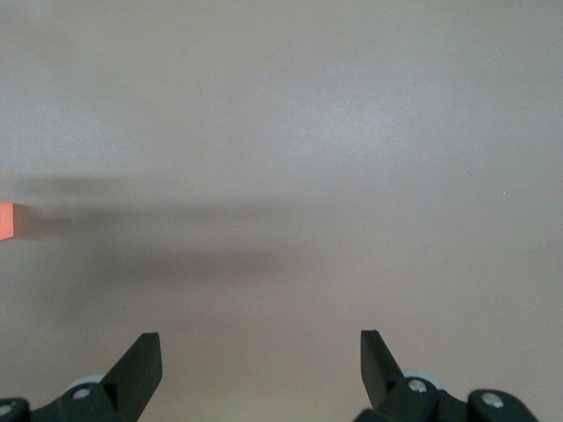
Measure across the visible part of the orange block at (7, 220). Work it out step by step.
Actual size ~ 6.5 cm
Opposite edges: (7, 202), (7, 238)
Apparent size = 238 - 202 = 36 px
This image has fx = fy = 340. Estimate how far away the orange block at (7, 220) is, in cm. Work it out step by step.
Distance from the camera = focal length * actual size / apparent size = 340 * 6.5 / 36 = 61.4 cm
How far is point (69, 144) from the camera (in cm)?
59.3
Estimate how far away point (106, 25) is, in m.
0.561
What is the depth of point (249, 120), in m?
0.572
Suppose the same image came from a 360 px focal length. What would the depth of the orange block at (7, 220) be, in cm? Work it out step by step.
Distance from the camera = focal length * actual size / apparent size = 360 * 6.5 / 36 = 65.0 cm
